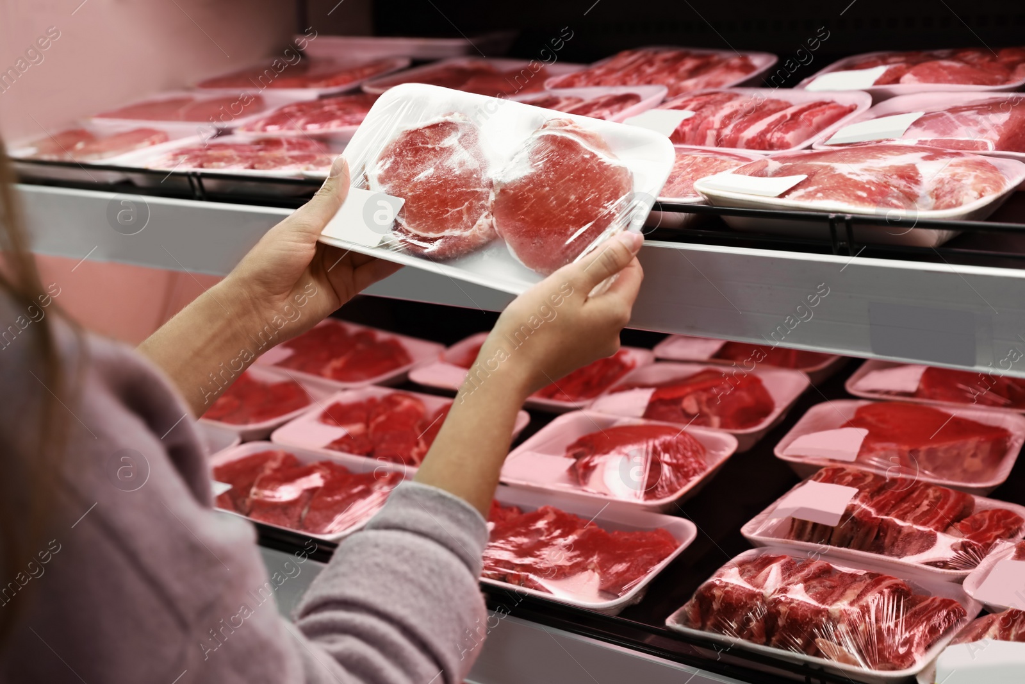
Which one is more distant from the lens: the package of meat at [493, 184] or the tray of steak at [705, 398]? The tray of steak is deeper.
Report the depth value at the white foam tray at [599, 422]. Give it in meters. About 1.362m from the camera.
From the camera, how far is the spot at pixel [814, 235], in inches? About 37.5in from the camera.
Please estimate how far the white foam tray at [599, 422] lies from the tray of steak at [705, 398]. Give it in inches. Approximately 4.2in.
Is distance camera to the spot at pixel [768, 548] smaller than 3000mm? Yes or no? yes
